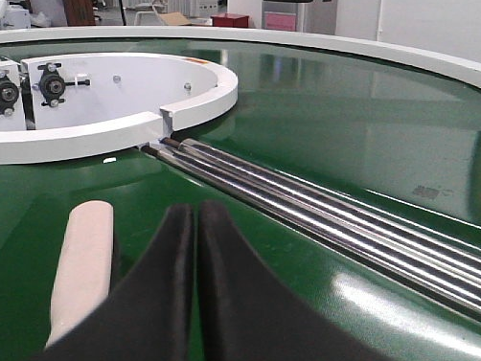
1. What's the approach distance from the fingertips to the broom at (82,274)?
Approx. 0.157 meters.
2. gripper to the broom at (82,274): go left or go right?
From what I can see, left.
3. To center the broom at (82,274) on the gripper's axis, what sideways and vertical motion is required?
Shift 0.071 meters left and 0.139 meters down.
